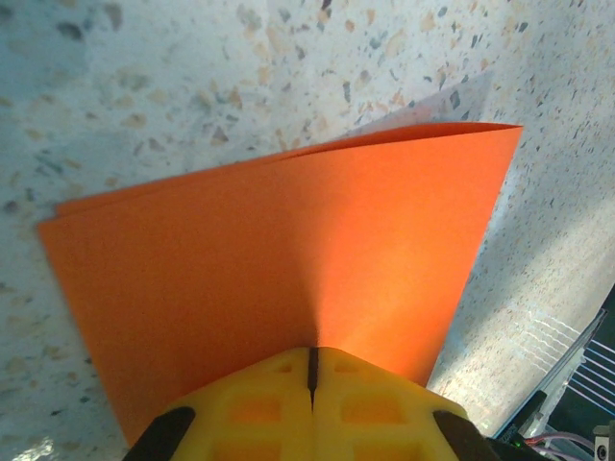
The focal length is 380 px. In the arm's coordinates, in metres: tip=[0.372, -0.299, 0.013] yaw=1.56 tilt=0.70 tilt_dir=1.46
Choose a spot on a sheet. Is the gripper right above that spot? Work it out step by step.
Sheet: pixel (280, 250)
Where the gripper would land: (306, 361)
Offset right in the picture ≈ -0.007 m
Offset up in the picture ≈ 0.038 m
Picture right, in the arm's axes = (cos(yaw), sin(yaw)) = (cos(1.56), sin(1.56)) = (0.011, 1.000)
Picture up, in the arm's axes = (-sin(yaw), cos(yaw)) = (-1.000, 0.011)
Move = offset right × picture right + offset up × picture up = -0.007 × (0.011, 1.000) + 0.038 × (-1.000, 0.011) = (-0.038, -0.007) m
Target = tip + move = (0.372, -0.299) + (-0.038, -0.007) = (0.334, -0.306) m
Length of the move = √((-0.038)² + (-0.007)²) = 0.039 m
Lined up (within 0.02 m)? 0.039 ≥ 0.02, so no
